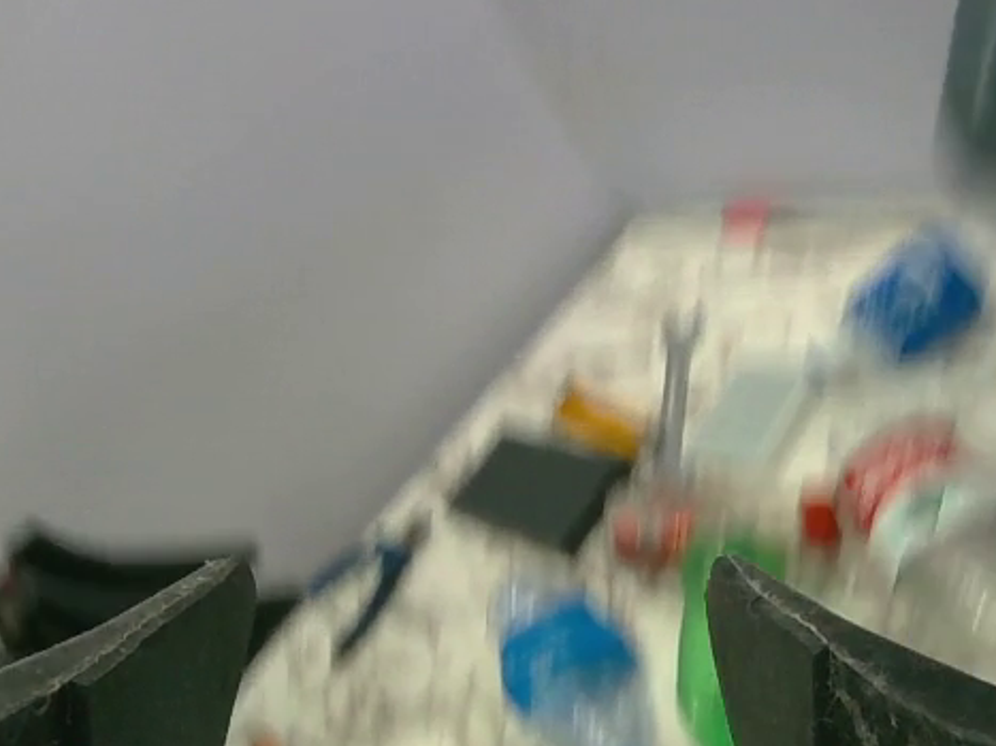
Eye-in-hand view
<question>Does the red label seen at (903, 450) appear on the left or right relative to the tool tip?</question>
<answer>Right</answer>
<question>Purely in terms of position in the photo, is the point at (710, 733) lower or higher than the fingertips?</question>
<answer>Lower</answer>
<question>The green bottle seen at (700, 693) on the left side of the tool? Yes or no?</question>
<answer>No</answer>
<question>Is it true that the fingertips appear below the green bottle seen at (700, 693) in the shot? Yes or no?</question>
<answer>No</answer>
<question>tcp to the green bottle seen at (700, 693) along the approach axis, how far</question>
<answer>12.3 centimeters</answer>
